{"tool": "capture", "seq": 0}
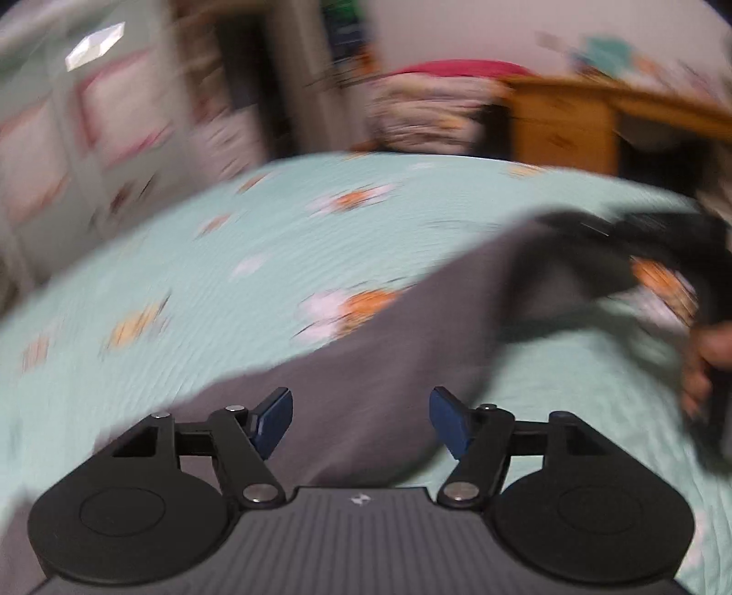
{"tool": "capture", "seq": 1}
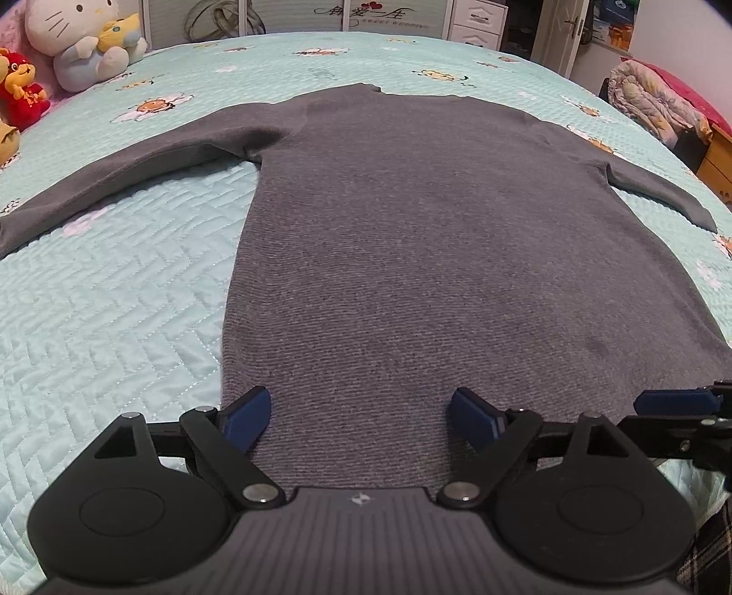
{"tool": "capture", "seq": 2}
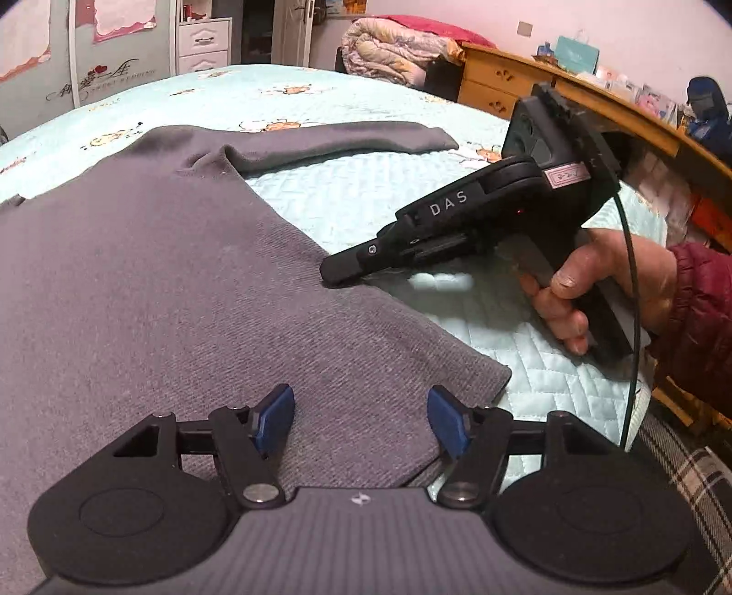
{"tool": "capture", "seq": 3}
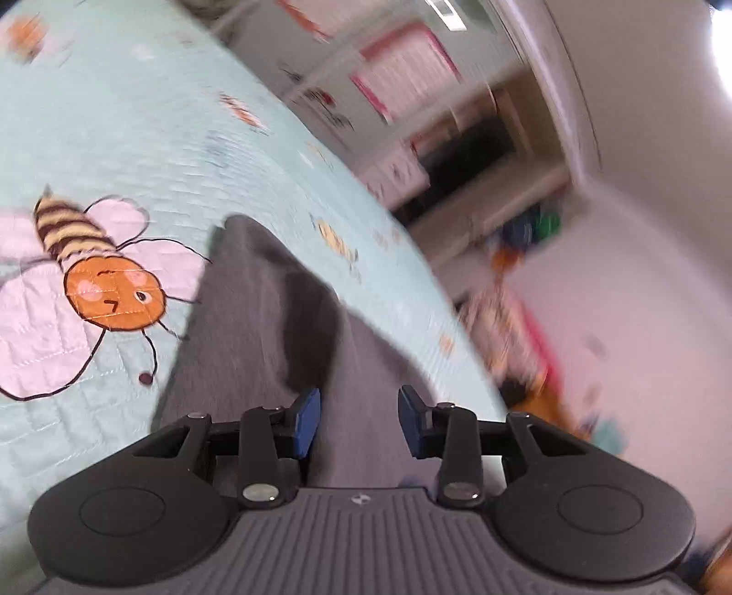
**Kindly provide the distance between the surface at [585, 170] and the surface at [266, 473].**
128.5 inches or so.

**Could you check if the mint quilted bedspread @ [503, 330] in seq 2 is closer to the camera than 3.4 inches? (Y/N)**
N

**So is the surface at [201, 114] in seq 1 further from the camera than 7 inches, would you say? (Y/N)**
Y

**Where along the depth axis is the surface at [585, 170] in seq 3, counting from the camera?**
Close to 91.9 inches.

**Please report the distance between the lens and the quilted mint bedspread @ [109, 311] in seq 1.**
It's about 6.6 inches away.

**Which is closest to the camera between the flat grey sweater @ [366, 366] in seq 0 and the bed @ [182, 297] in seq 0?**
That would be the flat grey sweater.

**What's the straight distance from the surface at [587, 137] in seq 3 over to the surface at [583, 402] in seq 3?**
Roughly 87.4 inches in a straight line.

